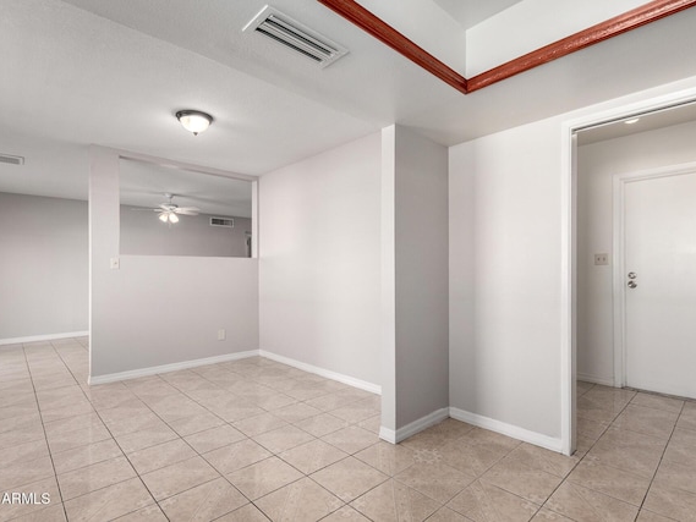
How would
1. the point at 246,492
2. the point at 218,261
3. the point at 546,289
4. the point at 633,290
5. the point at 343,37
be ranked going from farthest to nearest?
the point at 218,261 → the point at 633,290 → the point at 546,289 → the point at 246,492 → the point at 343,37

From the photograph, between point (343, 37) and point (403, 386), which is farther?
point (403, 386)

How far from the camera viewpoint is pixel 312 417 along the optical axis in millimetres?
3082

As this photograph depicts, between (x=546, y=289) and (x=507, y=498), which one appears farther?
(x=546, y=289)

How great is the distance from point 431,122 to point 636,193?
2.48 metres

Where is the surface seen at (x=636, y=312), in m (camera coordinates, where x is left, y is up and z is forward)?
(-2.83, -0.50, 3.61)

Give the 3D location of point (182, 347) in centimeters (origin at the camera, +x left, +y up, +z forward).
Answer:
(202, -106, 461)

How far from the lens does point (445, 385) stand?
3.05 meters

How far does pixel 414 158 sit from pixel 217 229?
6.95 metres

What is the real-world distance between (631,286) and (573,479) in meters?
2.37

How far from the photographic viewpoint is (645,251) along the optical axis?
3.56 meters

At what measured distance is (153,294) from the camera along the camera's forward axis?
4.41 metres

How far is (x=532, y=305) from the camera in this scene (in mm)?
2615

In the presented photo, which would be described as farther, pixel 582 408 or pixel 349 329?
pixel 349 329

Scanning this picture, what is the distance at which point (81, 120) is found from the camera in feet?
10.9

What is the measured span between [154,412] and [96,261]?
182cm

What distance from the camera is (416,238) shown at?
9.25ft

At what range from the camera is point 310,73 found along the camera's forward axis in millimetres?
2028

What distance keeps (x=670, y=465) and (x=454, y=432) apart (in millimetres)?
1295

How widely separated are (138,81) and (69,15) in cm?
67

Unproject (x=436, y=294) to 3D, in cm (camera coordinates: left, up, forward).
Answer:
(-71, -26, 297)

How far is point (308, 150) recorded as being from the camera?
4.20 metres

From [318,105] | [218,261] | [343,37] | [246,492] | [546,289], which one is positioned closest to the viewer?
[343,37]
